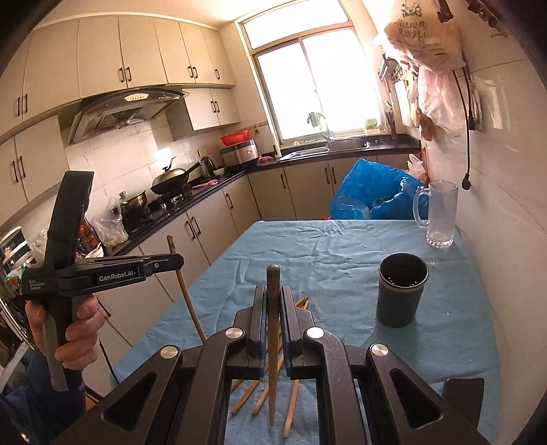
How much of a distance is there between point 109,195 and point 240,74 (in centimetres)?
179.6

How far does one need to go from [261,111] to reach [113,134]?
4.851ft

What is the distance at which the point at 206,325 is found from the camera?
1.321 ft

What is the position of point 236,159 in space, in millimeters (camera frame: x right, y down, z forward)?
(-289, -664, 1707)

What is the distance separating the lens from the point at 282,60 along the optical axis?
1.614 metres

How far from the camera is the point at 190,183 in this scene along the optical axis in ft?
6.027

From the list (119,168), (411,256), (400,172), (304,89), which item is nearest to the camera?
(411,256)

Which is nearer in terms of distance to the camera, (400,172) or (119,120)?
(400,172)

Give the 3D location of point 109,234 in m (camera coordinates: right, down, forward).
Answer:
(-0.858, -0.014, 0.887)

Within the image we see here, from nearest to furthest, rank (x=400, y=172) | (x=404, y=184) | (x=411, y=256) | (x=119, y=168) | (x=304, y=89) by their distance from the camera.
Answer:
(x=411, y=256) < (x=404, y=184) < (x=400, y=172) < (x=119, y=168) < (x=304, y=89)

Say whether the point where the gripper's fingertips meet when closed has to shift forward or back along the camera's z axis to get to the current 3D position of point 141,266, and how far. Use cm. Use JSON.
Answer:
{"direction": "forward", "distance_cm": 2.0}

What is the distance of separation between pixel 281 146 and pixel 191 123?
3.358ft

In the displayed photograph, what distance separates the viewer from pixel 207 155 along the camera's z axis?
2069 mm

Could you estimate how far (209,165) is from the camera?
75.43 inches

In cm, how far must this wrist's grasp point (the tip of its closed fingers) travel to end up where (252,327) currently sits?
4.6

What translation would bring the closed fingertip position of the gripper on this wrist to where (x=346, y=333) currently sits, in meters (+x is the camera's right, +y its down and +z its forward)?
(0.127, 0.124, 0.178)

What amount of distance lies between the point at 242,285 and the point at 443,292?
0.450m

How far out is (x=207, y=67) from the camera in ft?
4.774

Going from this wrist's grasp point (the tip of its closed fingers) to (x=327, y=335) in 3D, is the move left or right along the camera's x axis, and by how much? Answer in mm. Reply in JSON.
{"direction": "right", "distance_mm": 22}

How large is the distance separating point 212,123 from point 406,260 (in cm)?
197.1

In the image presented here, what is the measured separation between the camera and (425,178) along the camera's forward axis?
0.978 metres

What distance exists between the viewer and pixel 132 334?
859 millimetres

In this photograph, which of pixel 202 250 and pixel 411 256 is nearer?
pixel 411 256

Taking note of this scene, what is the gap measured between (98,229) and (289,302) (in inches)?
47.39

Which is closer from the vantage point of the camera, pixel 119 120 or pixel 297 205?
pixel 119 120

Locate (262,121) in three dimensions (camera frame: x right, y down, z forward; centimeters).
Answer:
(-7.7, -123.0, 200.2)

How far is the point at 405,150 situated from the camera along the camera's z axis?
1.128 metres
